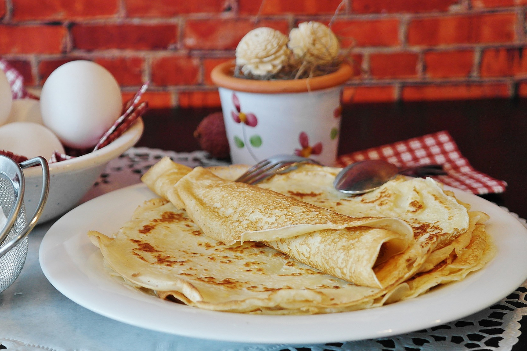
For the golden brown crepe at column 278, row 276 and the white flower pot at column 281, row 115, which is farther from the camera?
That would be the white flower pot.
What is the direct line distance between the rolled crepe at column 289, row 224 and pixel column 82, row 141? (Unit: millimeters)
Best guess: 187 millimeters.
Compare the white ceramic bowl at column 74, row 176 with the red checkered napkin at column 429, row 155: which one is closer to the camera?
The white ceramic bowl is the nearer one.
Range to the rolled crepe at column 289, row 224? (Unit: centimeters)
42.7 centimeters, roughly.
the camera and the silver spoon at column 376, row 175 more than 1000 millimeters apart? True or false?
false
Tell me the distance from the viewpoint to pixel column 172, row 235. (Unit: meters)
Close to 0.468 meters.
